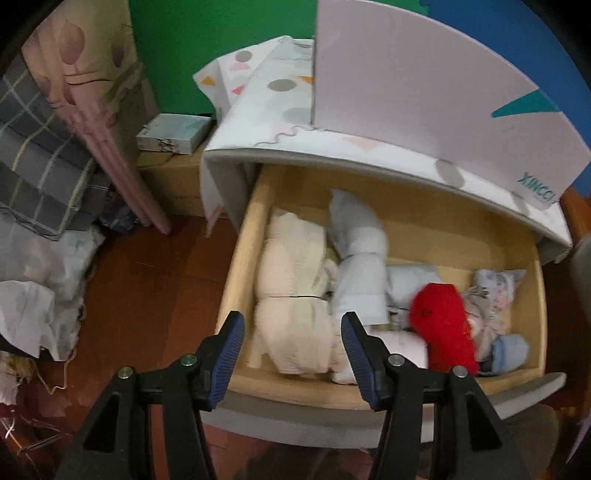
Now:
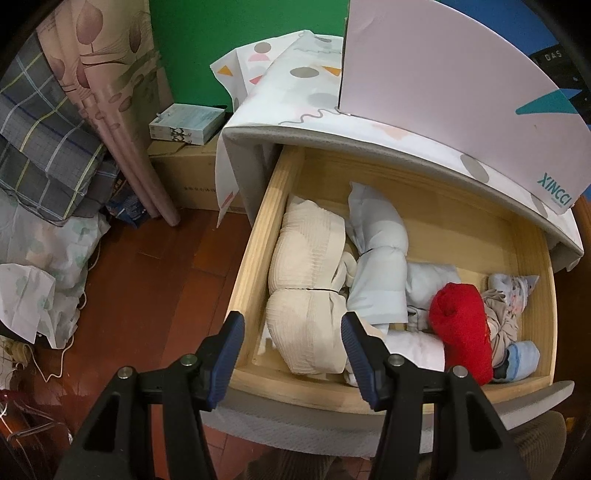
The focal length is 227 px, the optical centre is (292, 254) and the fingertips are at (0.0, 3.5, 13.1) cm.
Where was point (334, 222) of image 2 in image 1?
[313, 232]
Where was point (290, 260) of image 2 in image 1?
[274, 270]
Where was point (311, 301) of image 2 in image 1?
[295, 308]
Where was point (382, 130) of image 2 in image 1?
[354, 144]
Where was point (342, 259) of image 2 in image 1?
[322, 267]
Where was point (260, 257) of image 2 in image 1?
[245, 268]
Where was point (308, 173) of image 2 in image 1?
[291, 181]
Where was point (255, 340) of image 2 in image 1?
[247, 344]
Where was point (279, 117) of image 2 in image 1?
[255, 138]
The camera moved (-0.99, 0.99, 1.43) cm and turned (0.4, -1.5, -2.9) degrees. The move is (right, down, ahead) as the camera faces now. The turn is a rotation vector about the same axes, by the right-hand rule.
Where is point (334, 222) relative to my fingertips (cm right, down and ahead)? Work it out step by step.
In image 1: (313, 232)
Lens distortion: small
Corrected for the turn = (313, 232) rotated by (-0.4, 1.5, 2.9) degrees = (320, 235)
Shift in x = 320 - 334 = -14 px
Pixels from centre = 320 - 292 = 28 px
Depth = (focal length · move right - pixels from centre · move ahead) / shift = (227 · (-0.99) - 28 · 1.43) / (-14) = (-224.73 - 40.04) / (-14) = -264.77 / (-14) = 18.9 cm
Right of the camera = (x - centre x) · depth / focal length = (334 - 292) · 18.9 / 227 = 3.5 cm
Down from the camera = (y - centre y) · depth / focal length = (222 - 254) · 18.9 / 227 = -2.7 cm
From the fingertips = (right, down, depth) - fingertips = (3.5, -2.7, 18.9) - (0.0, 3.5, 13.1) = (3.5, -6.2, 5.8) cm
Is that point where the fingertips would close? no
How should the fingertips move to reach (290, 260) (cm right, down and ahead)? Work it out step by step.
In image 1: (274, 270)
Lens distortion: small
Corrected for the turn = (274, 270) rotated by (-0.4, 1.5, 2.9) degrees = (279, 271)
Shift in x = 279 - 290 = -11 px
Pixels from centre = 279 - 292 = -13 px
Depth = (focal length · move right - pixels from centre · move ahead) / shift = (227 · (-0.99) - (-13) · 1.43) / (-11) = (-224.73 - (-18.59)) / (-11) = -206.14 / (-11) = 18.7 cm
Right of the camera = (x - centre x) · depth / focal length = (290 - 292) · 18.7 / 227 = -0.2 cm
Down from the camera = (y - centre y) · depth / focal length = (260 - 254) · 18.7 / 227 = 0.5 cm
From the fingertips = (right, down, depth) - fingertips = (-0.2, 0.5, 18.7) - (0.0, 3.5, 13.1) = (-0.2, -3.0, 5.6) cm
Is that point where the fingertips would close? no
